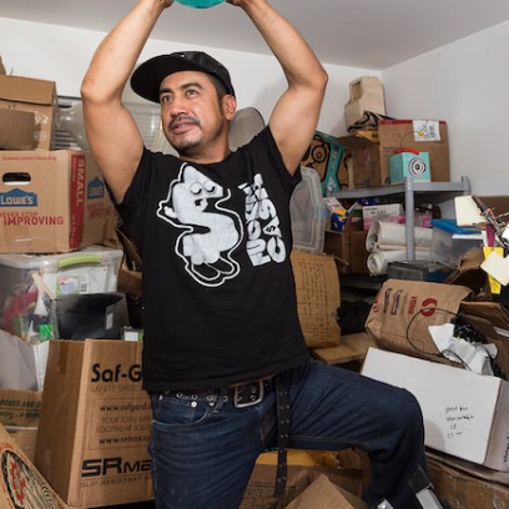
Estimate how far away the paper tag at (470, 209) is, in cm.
76.2
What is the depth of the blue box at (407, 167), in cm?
310.2
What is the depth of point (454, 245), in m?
2.791
